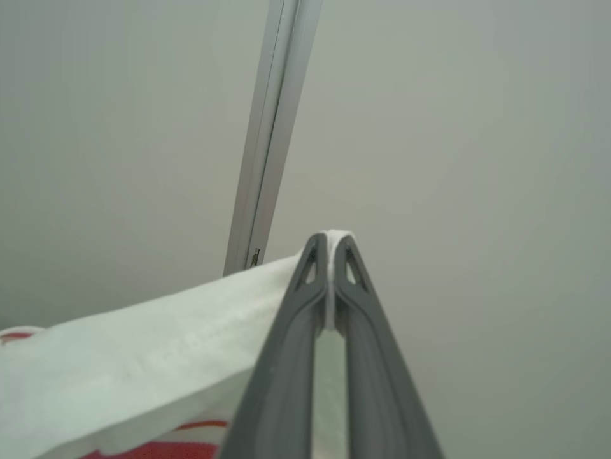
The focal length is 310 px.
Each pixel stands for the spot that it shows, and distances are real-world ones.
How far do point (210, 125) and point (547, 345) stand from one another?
67.7 centimetres

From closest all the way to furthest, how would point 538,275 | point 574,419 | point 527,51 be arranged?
point 527,51 < point 538,275 < point 574,419

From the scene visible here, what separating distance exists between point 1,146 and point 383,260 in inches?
27.33

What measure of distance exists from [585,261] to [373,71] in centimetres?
44.6

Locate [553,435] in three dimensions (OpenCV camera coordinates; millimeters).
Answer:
(486, 407, 555)

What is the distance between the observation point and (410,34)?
0.409 metres

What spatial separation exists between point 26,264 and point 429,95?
79.3cm

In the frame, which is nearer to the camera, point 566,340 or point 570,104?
point 570,104

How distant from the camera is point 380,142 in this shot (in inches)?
18.11

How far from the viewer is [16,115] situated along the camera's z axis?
0.547 m

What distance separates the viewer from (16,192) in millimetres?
592

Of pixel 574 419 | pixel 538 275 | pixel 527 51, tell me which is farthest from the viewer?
pixel 574 419

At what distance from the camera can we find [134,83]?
0.499 m

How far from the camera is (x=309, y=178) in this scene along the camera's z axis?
0.498m

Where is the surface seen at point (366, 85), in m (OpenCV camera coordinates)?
(0.088, -0.207, 0.441)

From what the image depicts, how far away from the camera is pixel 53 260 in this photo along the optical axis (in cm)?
62.4

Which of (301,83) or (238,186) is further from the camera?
(238,186)

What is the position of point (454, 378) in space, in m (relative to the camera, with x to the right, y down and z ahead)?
(0.277, 0.278, 0.557)

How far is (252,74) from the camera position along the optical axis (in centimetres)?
46.8

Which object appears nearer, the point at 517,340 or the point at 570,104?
the point at 570,104

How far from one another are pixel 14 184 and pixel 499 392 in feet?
3.169

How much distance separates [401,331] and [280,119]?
0.413 meters

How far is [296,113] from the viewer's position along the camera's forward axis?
0.472 meters
